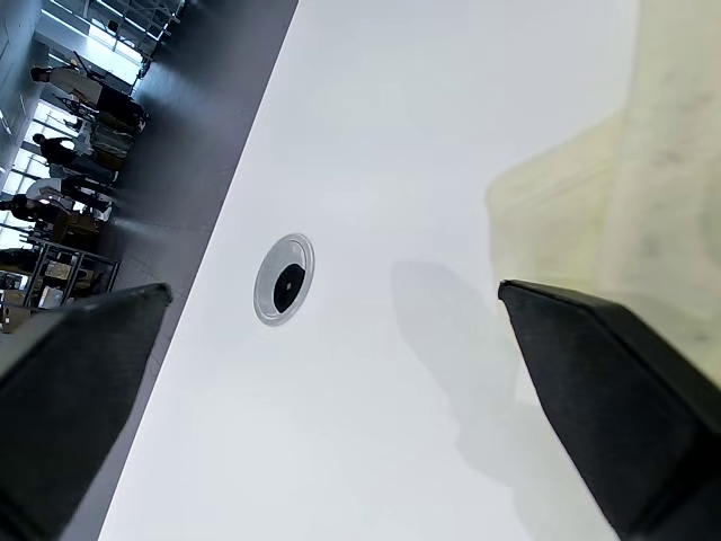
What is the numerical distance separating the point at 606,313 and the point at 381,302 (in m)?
0.132

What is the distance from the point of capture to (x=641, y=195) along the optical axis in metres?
0.105

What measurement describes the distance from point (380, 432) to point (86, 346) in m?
0.132

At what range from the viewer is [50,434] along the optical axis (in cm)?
5.7

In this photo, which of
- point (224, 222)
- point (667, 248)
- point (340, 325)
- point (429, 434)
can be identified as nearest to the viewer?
point (667, 248)

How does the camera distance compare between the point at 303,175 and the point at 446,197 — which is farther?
the point at 303,175

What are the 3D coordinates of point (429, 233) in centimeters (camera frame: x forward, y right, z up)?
(18.1, 3.7, 2.9)

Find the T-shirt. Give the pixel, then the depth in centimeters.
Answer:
(630, 192), 10.8 centimeters

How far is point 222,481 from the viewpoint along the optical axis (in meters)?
0.253

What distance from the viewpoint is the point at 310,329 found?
0.757ft

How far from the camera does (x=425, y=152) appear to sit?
20.2cm

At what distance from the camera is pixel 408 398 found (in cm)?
16.1

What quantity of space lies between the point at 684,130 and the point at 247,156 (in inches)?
17.71

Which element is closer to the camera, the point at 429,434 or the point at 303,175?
the point at 429,434

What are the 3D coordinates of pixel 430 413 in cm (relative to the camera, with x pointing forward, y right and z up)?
(15.1, 3.1, -5.6)

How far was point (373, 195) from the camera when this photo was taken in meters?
0.225

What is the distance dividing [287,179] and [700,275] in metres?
0.303

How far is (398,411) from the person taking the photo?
16.2cm
